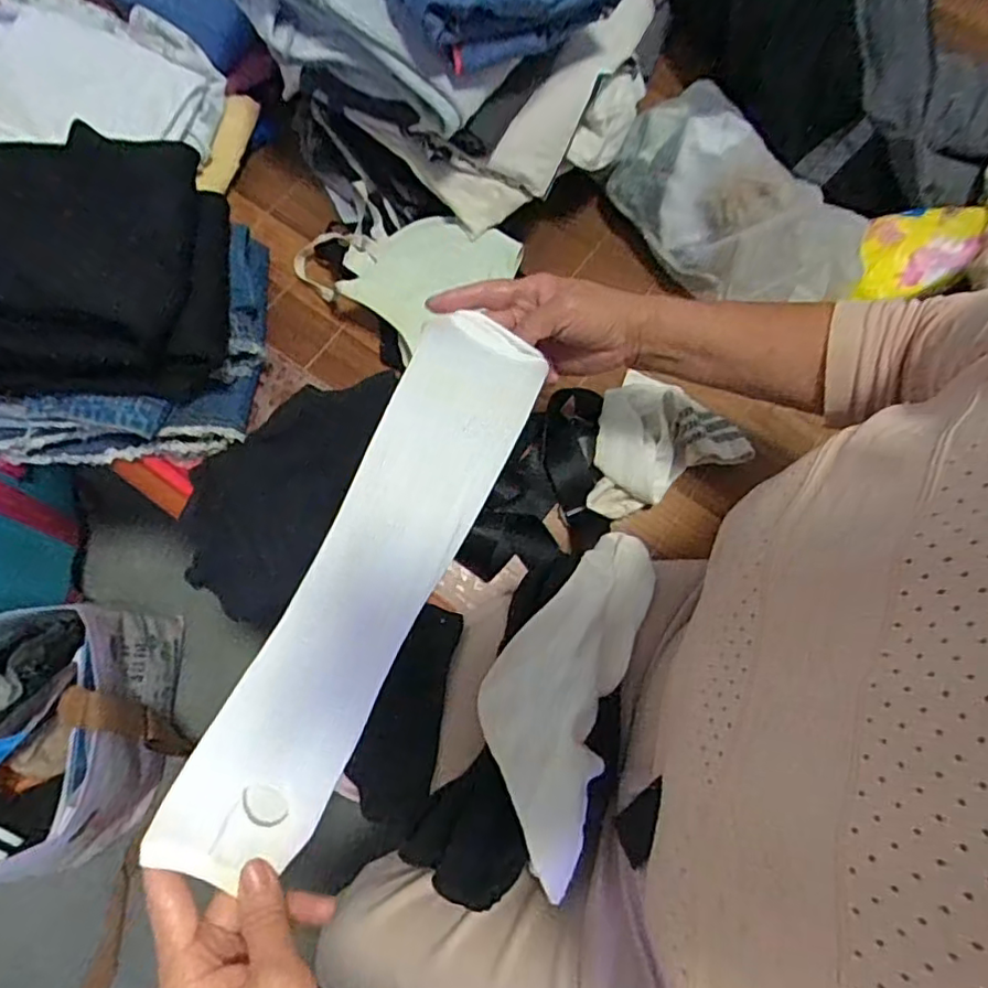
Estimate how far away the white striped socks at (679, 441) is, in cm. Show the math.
Edges: (595, 450), (755, 450)
Physical size ≈ 15.8 cm
Size in the image = 755 - 595 = 160 px
Focal length ≈ 660 px
Depth = focal length × physical size / size in the image = 660 × 15.8 / 160 = 65.2 cm
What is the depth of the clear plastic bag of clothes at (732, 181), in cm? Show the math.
Edges: (635, 119), (840, 300)
Physical size ≈ 28.0 cm
Size in the image = √((840 - 635)² + (300 - 119)²) = 273 px
Depth = focal length × physical size / size in the image = 660 × 28.0 / 273 = 67.7 cm
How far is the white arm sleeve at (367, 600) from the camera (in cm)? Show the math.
Edges: (506, 329), (202, 882)
Physical size ≈ 37.3 cm
Size in the image = √((506 - 202)² + (882 - 329)²) = 631 px
Depth = focal length × physical size / size in the image = 660 × 37.3 / 631 = 39.0 cm
